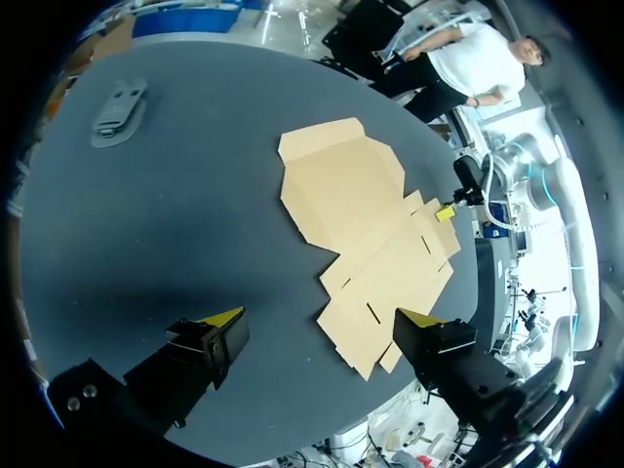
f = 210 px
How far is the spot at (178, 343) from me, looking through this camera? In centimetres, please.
6.2
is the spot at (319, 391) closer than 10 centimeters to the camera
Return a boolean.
False
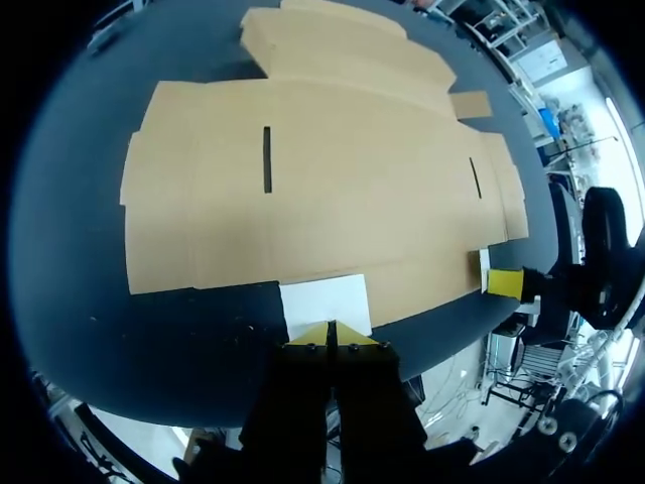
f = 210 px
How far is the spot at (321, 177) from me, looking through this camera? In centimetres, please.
12.0
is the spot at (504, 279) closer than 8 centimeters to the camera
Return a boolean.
False
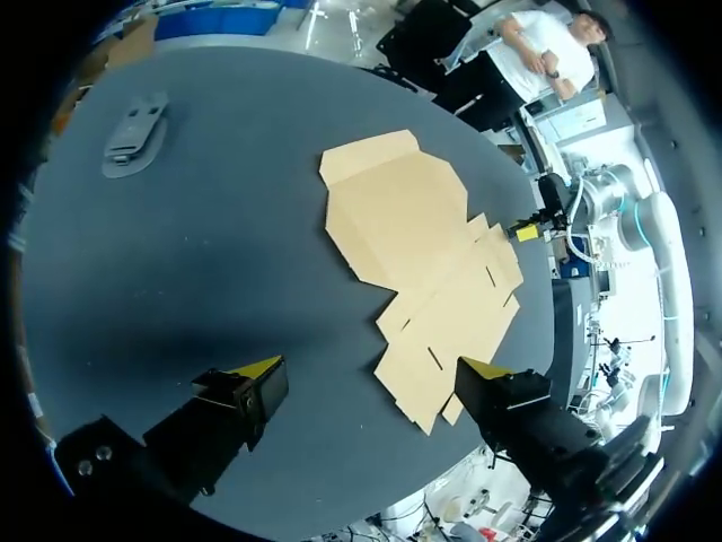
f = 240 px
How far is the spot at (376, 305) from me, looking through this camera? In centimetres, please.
25.6
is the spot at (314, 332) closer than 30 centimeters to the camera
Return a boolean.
True
